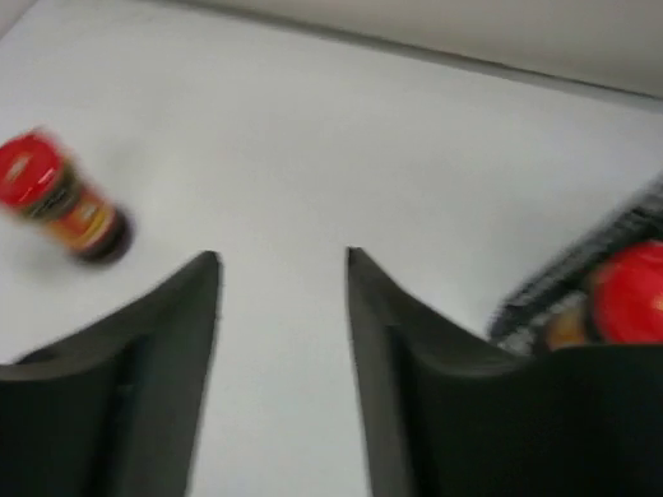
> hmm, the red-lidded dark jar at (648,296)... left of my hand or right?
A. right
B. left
A
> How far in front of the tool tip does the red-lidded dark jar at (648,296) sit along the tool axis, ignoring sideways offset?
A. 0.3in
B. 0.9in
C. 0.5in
B
